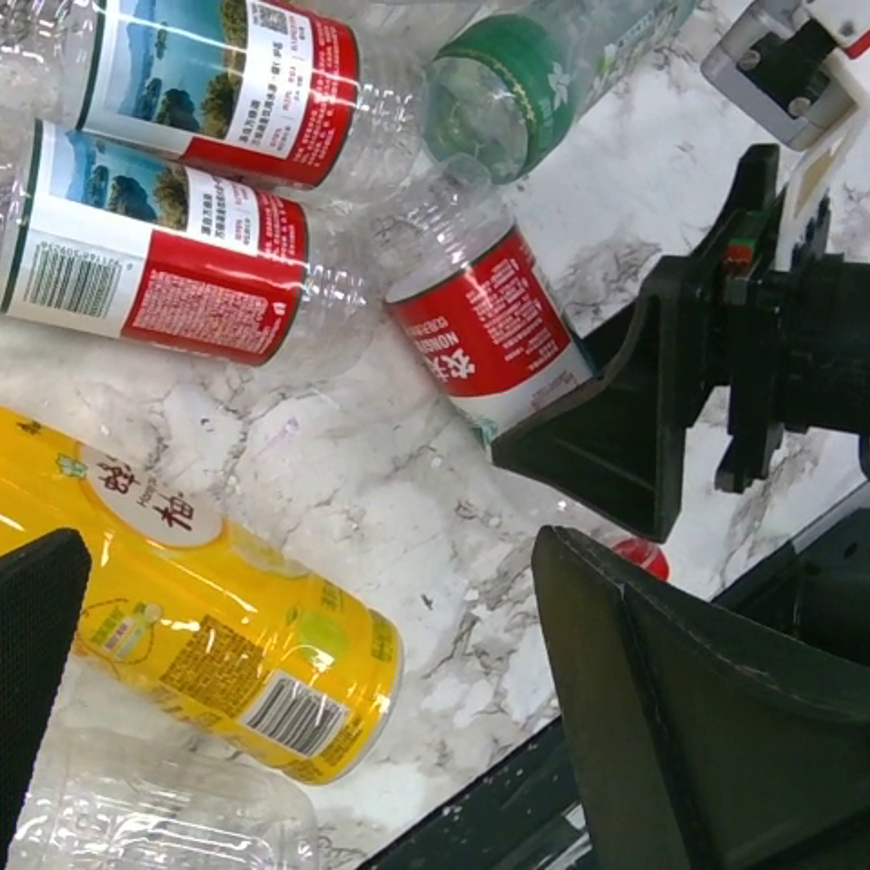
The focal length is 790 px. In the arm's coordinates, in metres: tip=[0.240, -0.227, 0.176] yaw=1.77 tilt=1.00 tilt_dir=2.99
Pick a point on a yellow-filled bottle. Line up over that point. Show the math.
Yellow-filled bottle: at (256, 651)
Going straight down, the gripper lands at: (152, 516)
Offset right in the picture ≈ 0.031 m
Offset up in the picture ≈ -0.043 m
Picture right, in the arm's axes = (cos(yaw), sin(yaw)) = (cos(1.77), sin(1.77)) = (-0.198, 0.980)
Picture up, in the arm's axes = (-sin(yaw), cos(yaw)) = (-0.980, -0.198)
Move = offset right × picture right + offset up × picture up = 0.031 × (-0.198, 0.980) + (-0.043) × (-0.980, -0.198) = (0.036, 0.039) m
Goal = tip + move = (0.240, -0.227) + (0.036, 0.039) = (0.276, -0.188) m
Distance to move = √(0.036² + 0.039²) = 0.053 m
Lined up to begin with (within 0.02 m)? 0.053 ≥ 0.02, so no
